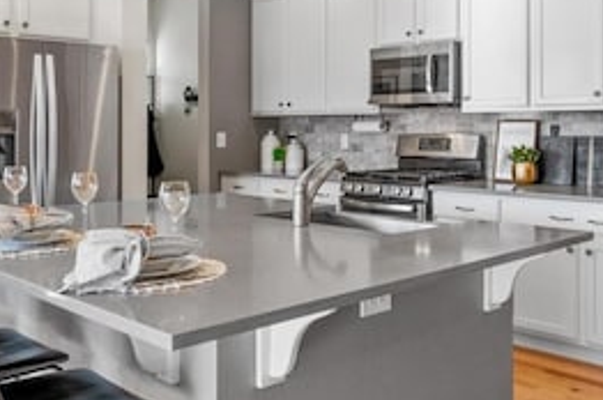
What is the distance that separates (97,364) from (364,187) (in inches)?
102

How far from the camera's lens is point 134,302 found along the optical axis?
161cm

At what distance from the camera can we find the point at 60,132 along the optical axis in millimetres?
4483

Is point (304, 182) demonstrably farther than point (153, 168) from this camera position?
No

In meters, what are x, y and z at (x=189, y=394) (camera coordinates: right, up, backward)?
(-0.26, -0.46, -1.94)

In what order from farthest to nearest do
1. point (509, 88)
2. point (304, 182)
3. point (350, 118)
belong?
point (350, 118), point (509, 88), point (304, 182)

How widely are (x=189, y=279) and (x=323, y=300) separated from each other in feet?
1.14

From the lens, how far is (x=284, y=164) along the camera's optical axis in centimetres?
611

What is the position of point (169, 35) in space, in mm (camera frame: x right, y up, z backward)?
(-1116, 1423, -6638)

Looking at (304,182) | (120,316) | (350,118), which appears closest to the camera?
(120,316)

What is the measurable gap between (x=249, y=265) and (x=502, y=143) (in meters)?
3.09

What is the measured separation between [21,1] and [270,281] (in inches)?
142

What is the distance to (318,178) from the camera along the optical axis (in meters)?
2.62

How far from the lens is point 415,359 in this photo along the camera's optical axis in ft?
7.57

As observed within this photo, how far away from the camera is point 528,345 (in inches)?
164

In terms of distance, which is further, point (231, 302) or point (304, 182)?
point (304, 182)

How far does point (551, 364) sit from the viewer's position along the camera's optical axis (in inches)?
153

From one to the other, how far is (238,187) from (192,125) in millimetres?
790

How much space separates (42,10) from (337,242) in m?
3.29

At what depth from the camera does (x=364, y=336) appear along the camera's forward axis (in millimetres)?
2148

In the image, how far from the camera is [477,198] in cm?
414

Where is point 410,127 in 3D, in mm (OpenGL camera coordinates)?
(786, 520, -5387)
